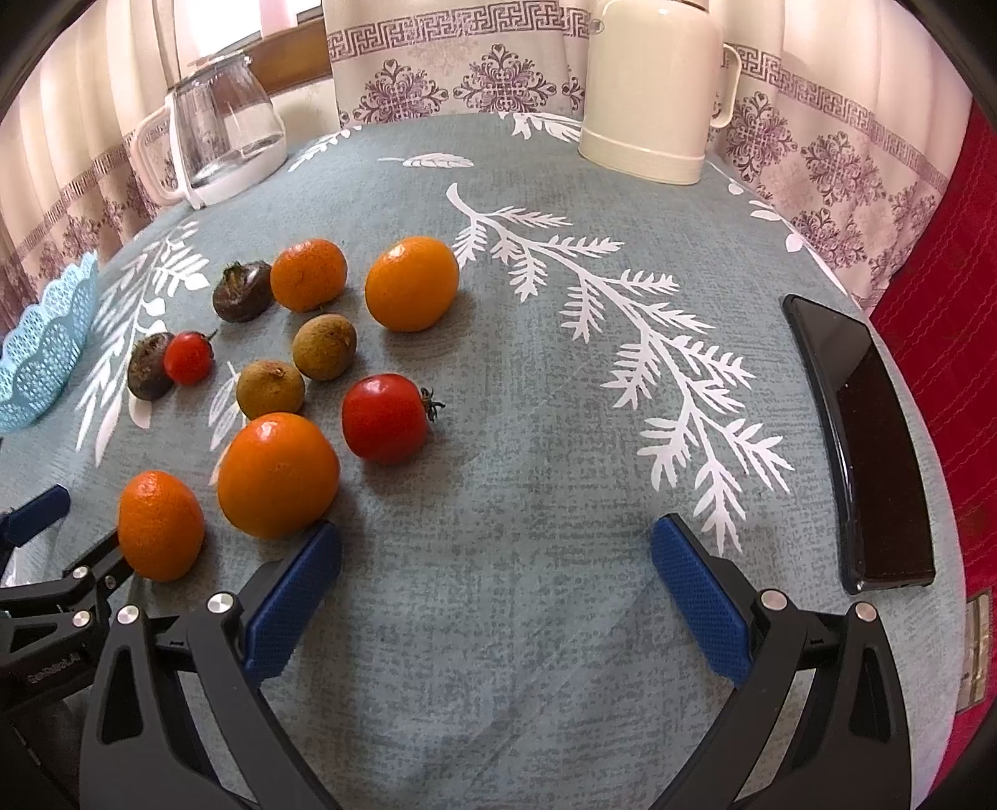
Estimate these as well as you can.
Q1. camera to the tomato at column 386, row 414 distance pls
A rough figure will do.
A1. Roughly 0.11m.

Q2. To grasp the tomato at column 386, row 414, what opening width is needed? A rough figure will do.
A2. Roughly 0.03m.

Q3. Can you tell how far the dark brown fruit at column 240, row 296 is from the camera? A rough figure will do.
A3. Roughly 0.16m.

